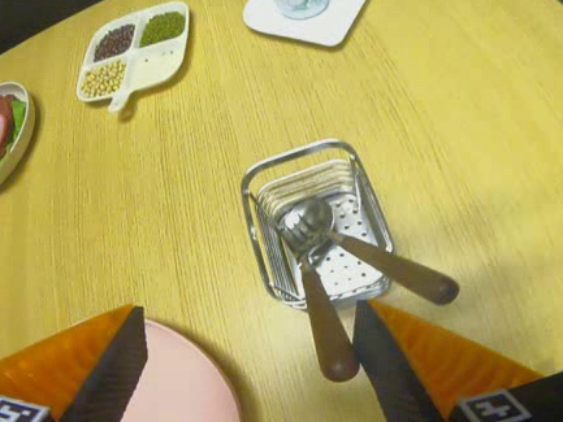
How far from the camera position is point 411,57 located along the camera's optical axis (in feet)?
1.234

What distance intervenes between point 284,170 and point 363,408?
0.229 m

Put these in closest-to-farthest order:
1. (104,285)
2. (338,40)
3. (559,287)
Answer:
(559,287), (104,285), (338,40)

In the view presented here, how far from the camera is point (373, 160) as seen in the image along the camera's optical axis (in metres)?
0.341

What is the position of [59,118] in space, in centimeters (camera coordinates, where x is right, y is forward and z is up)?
(-28.1, 47.4, 12.6)

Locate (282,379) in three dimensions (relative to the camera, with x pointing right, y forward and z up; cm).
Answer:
(0.3, 29.0, -14.3)

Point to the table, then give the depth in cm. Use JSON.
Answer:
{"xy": [528, 157], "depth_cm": 30.1}

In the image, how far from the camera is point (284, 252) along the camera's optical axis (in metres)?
0.300

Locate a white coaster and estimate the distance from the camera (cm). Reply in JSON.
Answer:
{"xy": [340, 17], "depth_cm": 41.5}

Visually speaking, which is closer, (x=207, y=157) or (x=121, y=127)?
(x=207, y=157)

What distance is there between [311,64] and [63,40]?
1.385ft

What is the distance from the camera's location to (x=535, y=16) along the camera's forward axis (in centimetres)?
35.6

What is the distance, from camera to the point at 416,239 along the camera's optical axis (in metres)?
0.301

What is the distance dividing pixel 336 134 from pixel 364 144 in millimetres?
29

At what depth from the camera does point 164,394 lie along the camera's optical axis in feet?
0.966

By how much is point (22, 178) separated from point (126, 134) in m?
0.154

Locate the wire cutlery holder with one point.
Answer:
(316, 220)

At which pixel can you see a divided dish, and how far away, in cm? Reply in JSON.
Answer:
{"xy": [134, 51], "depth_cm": 46.4}

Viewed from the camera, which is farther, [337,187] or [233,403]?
[337,187]

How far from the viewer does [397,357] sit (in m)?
0.116

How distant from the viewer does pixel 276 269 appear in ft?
0.886

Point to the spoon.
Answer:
(330, 336)

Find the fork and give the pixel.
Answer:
(398, 268)
